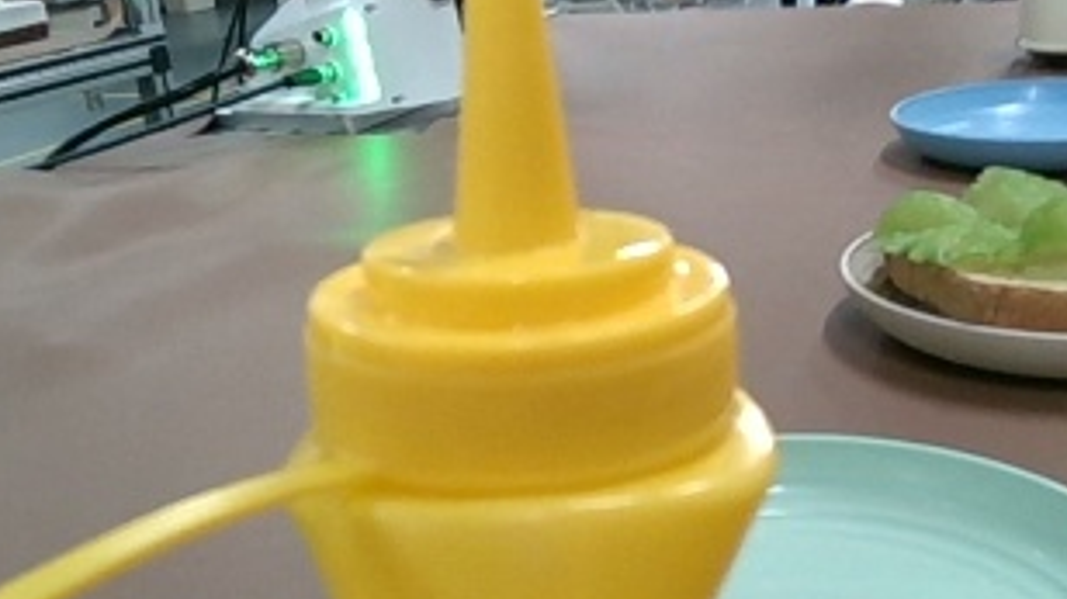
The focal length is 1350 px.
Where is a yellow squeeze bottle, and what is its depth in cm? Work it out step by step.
Pixel: (549, 444)
Endpoints: (332, 591), (775, 453)
Span in the image = sqrt((775 - 332)**2 + (591 - 453)**2) = 464 px
Real span ~ 3.8 cm
Depth = focal length * real span / span in the image = 1350 * 3.8 / 464 = 11.1 cm
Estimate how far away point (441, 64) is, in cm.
115.9
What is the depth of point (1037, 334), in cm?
49.4
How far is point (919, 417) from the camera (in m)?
0.49
